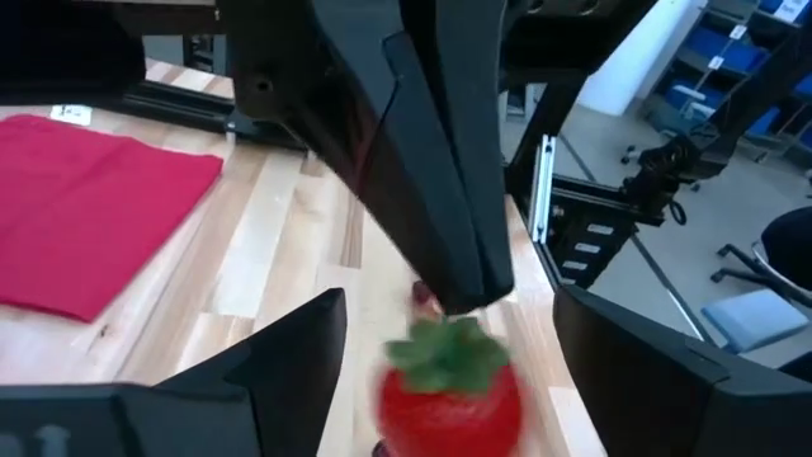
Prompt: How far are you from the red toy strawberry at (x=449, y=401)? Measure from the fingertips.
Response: About 31 mm.

